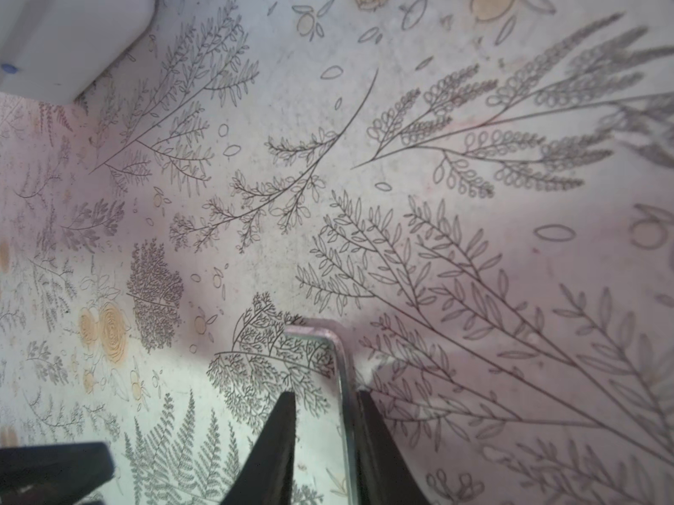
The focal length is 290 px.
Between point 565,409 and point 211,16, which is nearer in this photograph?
point 565,409

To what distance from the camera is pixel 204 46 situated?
0.446ft

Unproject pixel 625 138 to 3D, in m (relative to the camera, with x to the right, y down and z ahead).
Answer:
(0.066, -0.025, 0.068)

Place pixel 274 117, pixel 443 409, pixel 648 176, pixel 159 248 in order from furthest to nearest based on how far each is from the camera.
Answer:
1. pixel 159 248
2. pixel 274 117
3. pixel 443 409
4. pixel 648 176

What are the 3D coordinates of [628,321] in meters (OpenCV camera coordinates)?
(0.067, 0.015, 0.069)

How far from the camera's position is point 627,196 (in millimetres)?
68

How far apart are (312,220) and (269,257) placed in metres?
0.03

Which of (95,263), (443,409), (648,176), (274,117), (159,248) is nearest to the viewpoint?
(648,176)

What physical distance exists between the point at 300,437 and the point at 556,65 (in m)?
0.14

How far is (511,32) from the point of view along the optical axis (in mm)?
77

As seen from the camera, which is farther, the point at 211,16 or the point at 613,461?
the point at 211,16

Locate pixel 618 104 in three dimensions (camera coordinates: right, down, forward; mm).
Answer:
(65, -32, 68)

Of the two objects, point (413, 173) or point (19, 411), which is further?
point (19, 411)

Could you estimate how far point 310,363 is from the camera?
0.11m

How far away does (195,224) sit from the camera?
144 millimetres

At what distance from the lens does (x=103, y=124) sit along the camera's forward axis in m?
0.19

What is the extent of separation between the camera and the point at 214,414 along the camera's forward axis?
141mm

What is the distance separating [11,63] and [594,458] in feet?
0.98

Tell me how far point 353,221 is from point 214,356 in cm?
9.6

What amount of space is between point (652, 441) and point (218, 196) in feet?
0.52

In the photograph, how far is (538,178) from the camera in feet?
0.25

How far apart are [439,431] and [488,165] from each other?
76 millimetres

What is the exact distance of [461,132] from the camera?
0.08m
